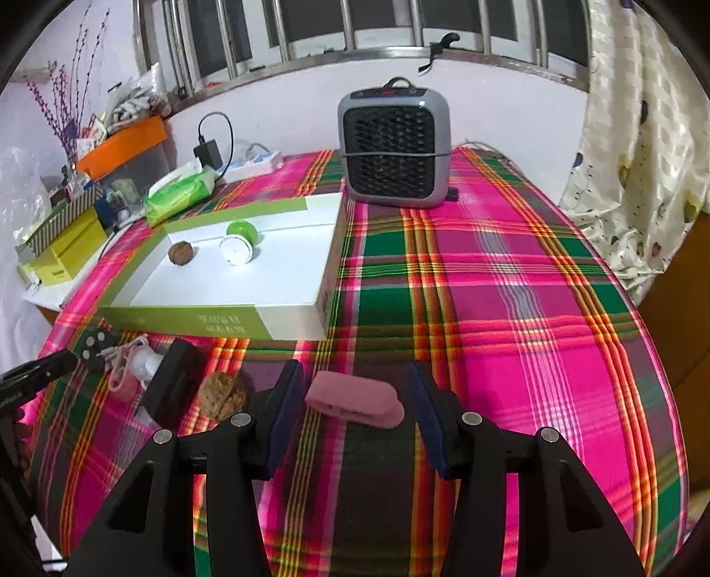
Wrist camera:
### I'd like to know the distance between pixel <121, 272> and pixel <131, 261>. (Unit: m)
0.020 m

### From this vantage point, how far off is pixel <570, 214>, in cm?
43.6 cm

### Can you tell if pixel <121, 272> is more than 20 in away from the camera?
no

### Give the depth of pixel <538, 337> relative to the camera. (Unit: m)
0.153 m

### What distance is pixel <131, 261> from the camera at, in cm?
23.1 cm

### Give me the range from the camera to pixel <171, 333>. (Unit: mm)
190 mm

